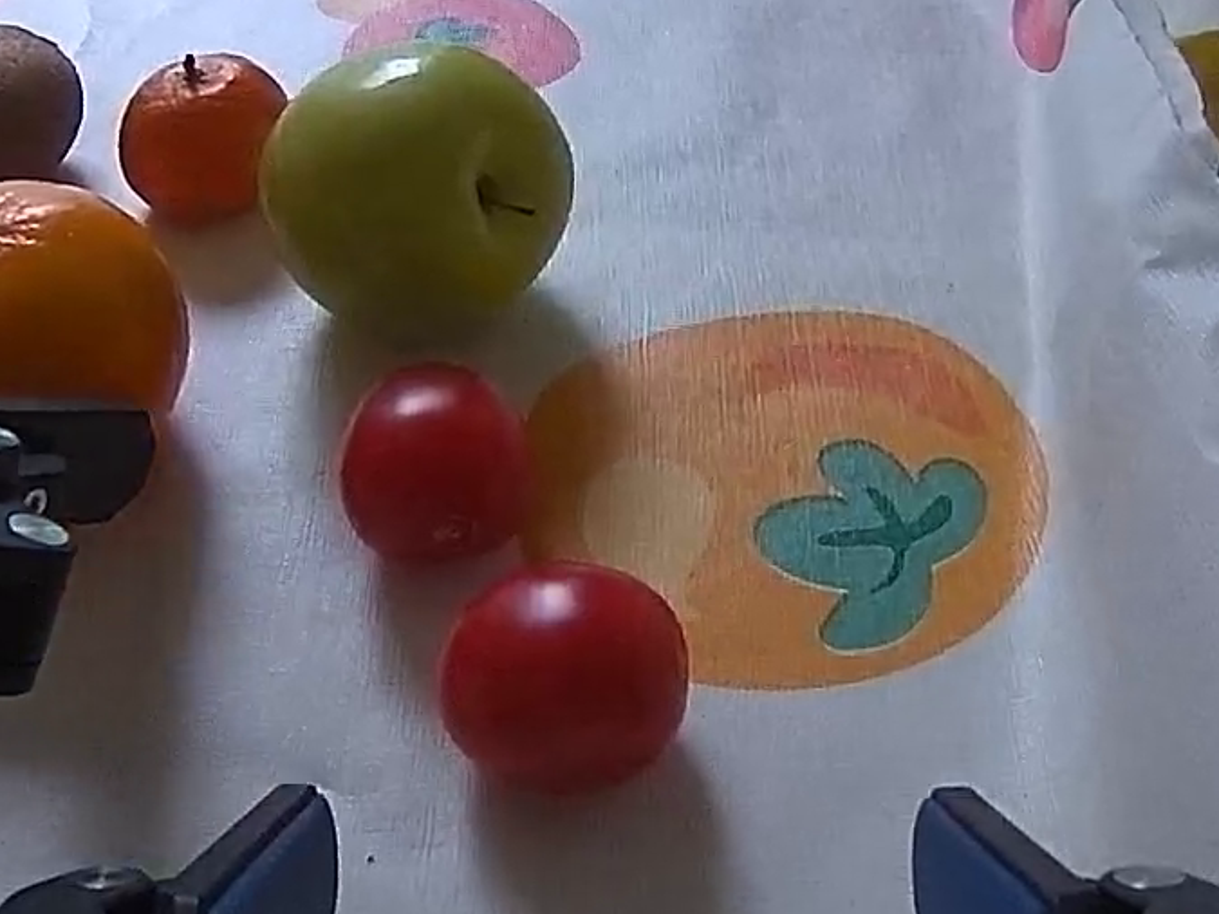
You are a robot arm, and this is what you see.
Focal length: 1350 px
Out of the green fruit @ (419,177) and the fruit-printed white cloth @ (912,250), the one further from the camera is the fruit-printed white cloth.
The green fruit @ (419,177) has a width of five centimetres.
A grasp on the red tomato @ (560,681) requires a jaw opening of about three centimetres.
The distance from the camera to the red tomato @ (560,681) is seventeen centimetres.
